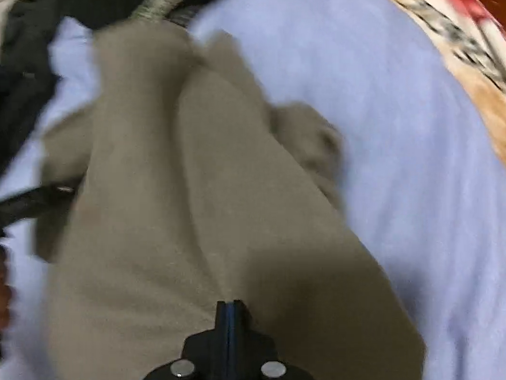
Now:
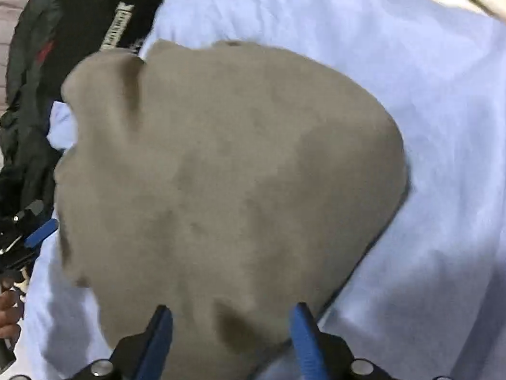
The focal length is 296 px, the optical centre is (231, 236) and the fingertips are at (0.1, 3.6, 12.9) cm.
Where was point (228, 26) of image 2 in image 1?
[323, 89]
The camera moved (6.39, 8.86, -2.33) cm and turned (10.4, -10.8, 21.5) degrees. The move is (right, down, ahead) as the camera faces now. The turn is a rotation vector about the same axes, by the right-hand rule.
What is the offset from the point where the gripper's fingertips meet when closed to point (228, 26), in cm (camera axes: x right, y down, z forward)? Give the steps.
Same point in image 1: (323, 89)
Lens distortion: noticeable, but triangulation still works here
Corrected for the turn = (323, 89) rotated by (-10.4, 10.8, -21.5) degrees = (326, 111)
Shift in x = 326 - 228 = 98 px
Pixels from centre = 326 - 231 = 95 px
Depth = (focal length × move right - pixels from centre × move ahead) / shift = (296 × 6.39 - 95 × (-2.33)) / 98 = (1891.44 - (-221.35)) / 98 = 2112.79 / 98 = 21.6 cm
Right of the camera ≈ -0.3 cm
Down from the camera ≈ -18.8 cm
Offset = (right, down, depth) - fingertips = (-0.3, -18.8, 21.6) - (0.1, 3.6, 12.9) = (-0.4, -22.4, 8.7) cm
Would closing now pinch that exact spot? no
